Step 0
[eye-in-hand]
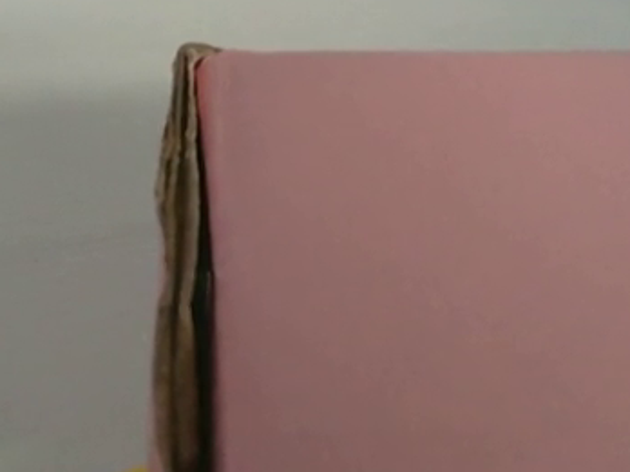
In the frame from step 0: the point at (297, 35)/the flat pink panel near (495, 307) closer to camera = the flat pink panel near (495, 307)
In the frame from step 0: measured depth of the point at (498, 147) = 7 centimeters
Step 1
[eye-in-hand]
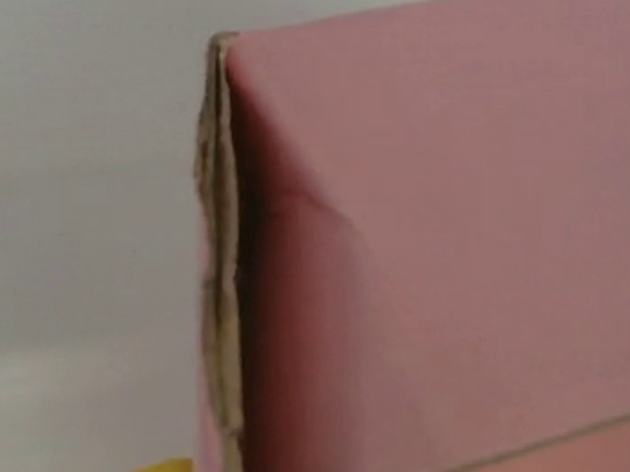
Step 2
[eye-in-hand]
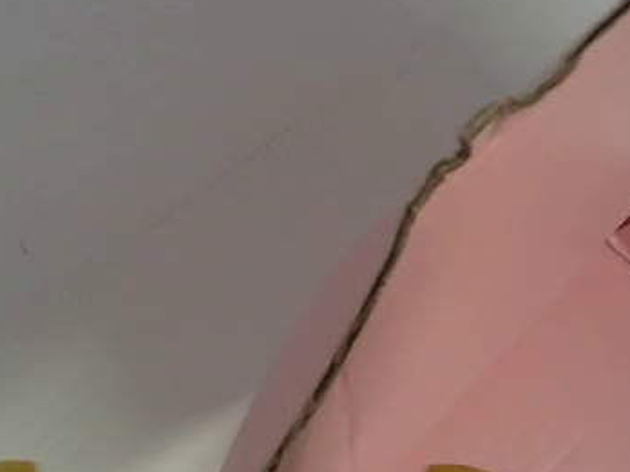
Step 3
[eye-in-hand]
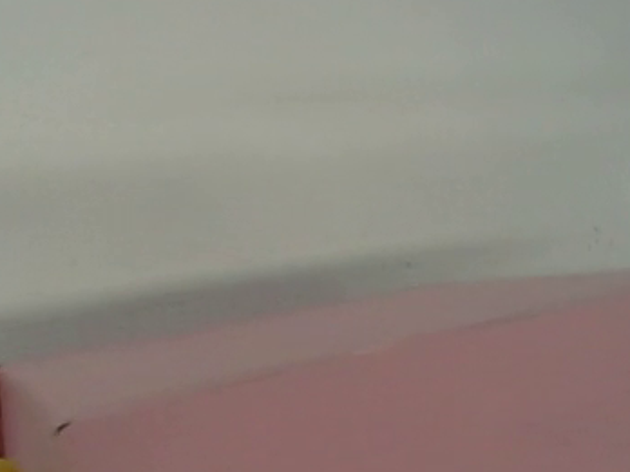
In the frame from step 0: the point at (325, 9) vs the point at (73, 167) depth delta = 13 centimeters
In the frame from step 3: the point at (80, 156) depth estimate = 28 centimeters
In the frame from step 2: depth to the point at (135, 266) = 21 centimeters
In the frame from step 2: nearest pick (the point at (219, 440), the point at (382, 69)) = the point at (219, 440)
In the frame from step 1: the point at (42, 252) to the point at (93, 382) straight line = 5 centimeters
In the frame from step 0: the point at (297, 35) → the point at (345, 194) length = 33 centimeters
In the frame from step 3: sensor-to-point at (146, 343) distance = 23 centimeters
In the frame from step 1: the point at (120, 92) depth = 27 centimeters
